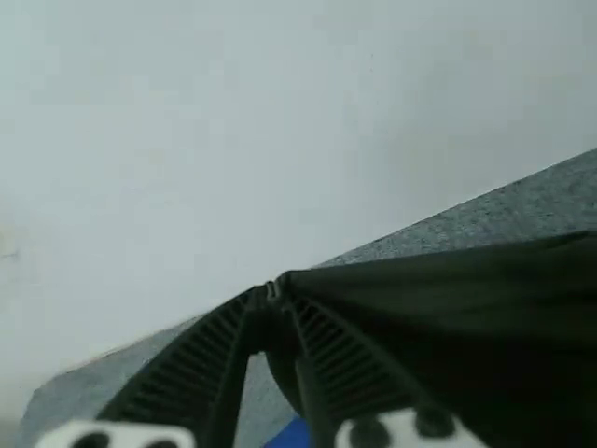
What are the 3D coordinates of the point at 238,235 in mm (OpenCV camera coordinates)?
(-66, 12, 475)

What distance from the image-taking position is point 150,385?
8.8 centimetres

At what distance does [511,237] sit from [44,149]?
0.451 meters

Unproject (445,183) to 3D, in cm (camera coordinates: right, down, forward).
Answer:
(15.7, -4.4, 44.4)

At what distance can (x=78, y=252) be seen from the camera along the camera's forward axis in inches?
18.79

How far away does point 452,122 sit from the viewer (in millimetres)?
407

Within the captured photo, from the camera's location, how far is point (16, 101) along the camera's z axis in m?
0.367

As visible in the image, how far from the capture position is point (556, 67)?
0.380 meters

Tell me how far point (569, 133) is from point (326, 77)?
0.829 feet

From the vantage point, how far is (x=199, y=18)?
0.329 meters

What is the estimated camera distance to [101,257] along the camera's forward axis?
0.484 metres

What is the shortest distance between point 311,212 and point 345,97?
130 mm

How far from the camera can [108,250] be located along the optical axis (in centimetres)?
47.8

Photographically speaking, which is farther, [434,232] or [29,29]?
[434,232]

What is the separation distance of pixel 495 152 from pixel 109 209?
0.403 m

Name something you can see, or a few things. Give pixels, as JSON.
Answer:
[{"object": "olive shirt", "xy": [448, 299]}]

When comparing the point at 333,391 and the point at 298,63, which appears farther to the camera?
the point at 298,63

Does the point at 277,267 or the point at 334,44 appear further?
the point at 277,267
